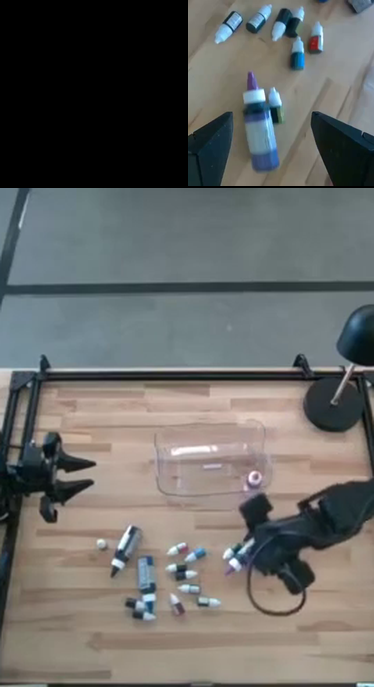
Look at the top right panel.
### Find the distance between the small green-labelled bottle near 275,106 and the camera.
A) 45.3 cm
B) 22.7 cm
B

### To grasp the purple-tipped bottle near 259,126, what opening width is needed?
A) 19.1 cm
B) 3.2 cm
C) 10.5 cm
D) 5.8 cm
B

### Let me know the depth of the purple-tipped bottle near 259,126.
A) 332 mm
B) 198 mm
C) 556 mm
B

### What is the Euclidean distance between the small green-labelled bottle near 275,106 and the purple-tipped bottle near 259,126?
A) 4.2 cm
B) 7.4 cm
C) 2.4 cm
A

